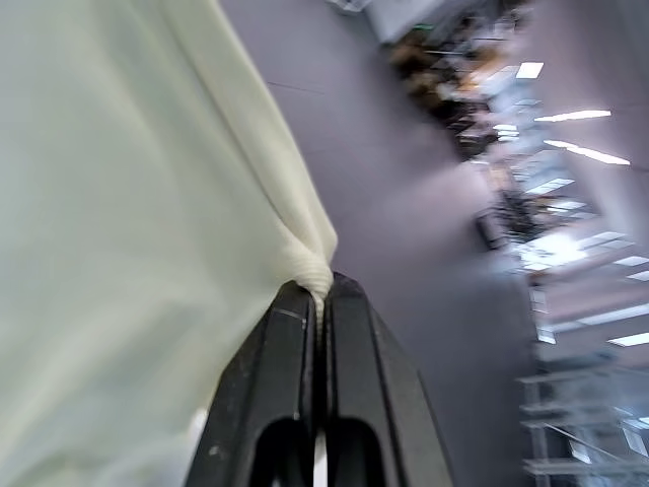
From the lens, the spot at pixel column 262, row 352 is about 6.4 centimeters away.
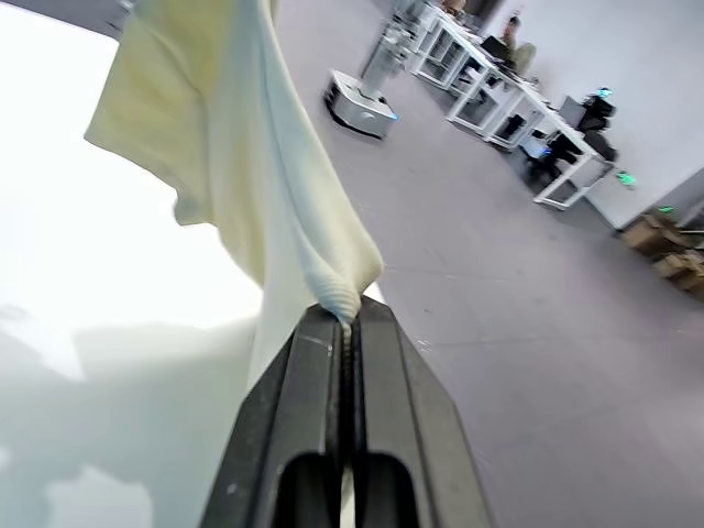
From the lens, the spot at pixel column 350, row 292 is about 8.3 centimeters away.
